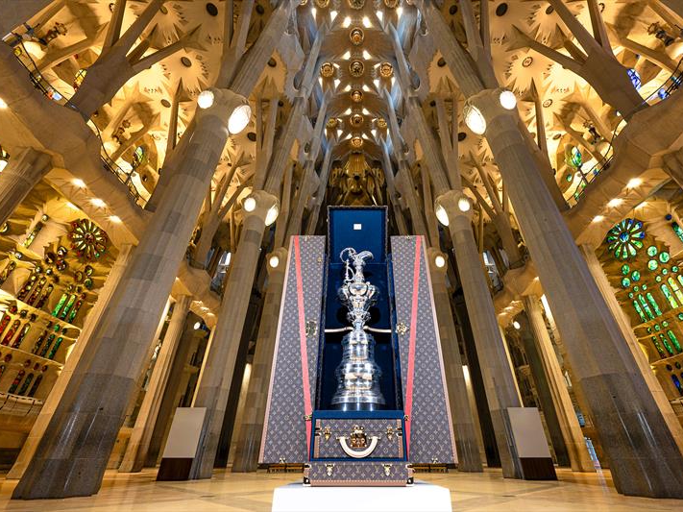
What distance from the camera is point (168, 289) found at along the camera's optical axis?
25.4 ft

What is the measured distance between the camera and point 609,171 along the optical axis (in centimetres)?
1176

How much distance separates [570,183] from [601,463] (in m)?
13.7

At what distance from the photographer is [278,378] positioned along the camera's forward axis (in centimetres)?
422

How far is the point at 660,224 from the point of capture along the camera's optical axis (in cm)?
1858

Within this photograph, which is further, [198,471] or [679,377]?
[679,377]

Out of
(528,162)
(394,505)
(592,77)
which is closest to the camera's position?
(394,505)

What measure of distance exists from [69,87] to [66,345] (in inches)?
523

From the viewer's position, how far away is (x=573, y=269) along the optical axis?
282 inches

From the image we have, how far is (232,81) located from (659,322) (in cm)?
2360

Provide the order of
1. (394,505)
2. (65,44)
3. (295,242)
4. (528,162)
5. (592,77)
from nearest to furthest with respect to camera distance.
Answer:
(394,505) < (295,242) < (528,162) < (592,77) < (65,44)

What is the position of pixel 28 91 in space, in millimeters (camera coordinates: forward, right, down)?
(9232, -7487, -3937)

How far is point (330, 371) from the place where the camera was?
4932mm

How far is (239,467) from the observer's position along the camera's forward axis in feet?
43.4

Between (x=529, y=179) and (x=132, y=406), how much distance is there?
72.0 feet

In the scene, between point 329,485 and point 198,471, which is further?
point 198,471

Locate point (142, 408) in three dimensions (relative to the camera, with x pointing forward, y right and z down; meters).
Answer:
(16.36, -8.52, 6.57)

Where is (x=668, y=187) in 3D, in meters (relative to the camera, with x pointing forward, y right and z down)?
(17.07, 15.56, -3.25)

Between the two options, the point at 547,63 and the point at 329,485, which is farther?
the point at 547,63

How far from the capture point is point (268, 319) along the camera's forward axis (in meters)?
16.7

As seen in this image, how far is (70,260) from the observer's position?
788 inches

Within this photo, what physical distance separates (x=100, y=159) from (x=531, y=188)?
12.2 metres

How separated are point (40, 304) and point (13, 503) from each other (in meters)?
18.2
